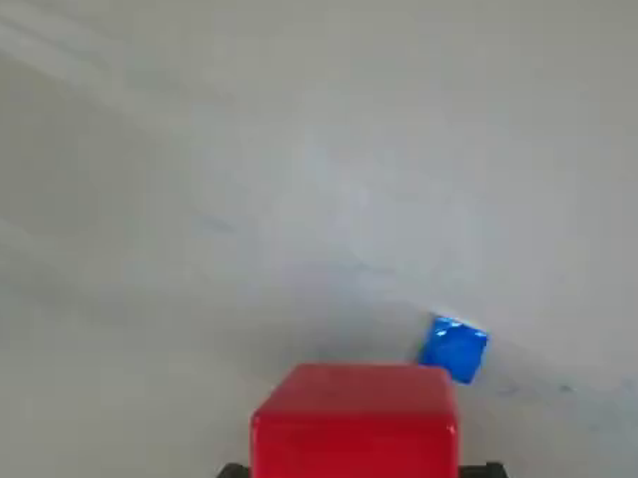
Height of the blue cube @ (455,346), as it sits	3.6 centimetres
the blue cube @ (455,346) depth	30.8 centimetres
